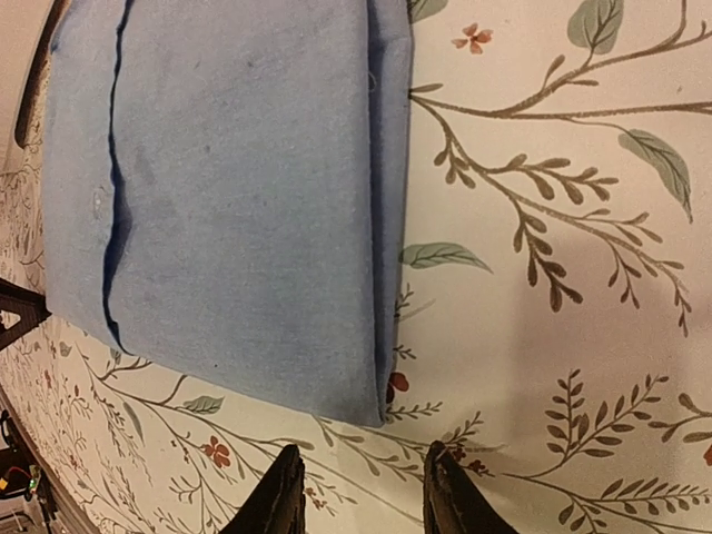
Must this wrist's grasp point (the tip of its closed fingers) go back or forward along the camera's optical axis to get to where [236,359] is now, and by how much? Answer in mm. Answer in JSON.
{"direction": "forward", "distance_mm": 29}

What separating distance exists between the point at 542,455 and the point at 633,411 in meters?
0.027

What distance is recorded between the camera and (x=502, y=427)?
9.0 centimetres

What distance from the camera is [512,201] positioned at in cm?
9.0

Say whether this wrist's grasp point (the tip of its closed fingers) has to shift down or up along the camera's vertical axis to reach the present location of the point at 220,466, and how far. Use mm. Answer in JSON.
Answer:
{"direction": "down", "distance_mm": 34}

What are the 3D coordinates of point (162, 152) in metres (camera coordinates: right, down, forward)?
(-0.081, -0.047, 0.140)

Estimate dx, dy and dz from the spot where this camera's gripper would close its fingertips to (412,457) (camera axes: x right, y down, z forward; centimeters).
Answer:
(1.5, 0.5, 0.9)

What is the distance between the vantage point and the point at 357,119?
9.8 centimetres

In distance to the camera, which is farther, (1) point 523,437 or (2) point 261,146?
(2) point 261,146

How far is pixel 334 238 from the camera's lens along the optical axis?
103 mm

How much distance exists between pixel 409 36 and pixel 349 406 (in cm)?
11.3

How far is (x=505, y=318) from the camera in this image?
9.1 centimetres

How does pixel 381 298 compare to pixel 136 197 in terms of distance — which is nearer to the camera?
pixel 381 298

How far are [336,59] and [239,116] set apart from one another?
0.130 feet

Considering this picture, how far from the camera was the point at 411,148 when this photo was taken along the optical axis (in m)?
0.102

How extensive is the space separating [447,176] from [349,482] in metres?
0.100

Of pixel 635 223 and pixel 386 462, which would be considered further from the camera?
pixel 386 462

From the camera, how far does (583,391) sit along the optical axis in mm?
81

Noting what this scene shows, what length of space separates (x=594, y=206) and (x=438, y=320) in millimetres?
50

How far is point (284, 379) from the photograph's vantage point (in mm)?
114

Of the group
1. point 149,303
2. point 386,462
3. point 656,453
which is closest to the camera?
point 656,453

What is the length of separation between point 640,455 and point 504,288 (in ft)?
0.201

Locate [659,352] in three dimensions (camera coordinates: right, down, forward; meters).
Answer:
(0.075, 0.022, 0.072)

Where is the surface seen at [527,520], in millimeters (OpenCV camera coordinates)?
(49, 74, 85)

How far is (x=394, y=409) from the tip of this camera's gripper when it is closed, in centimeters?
1.8

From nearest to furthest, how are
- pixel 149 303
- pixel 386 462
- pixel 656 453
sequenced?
pixel 656 453
pixel 386 462
pixel 149 303

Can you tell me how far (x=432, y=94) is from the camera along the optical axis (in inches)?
3.88
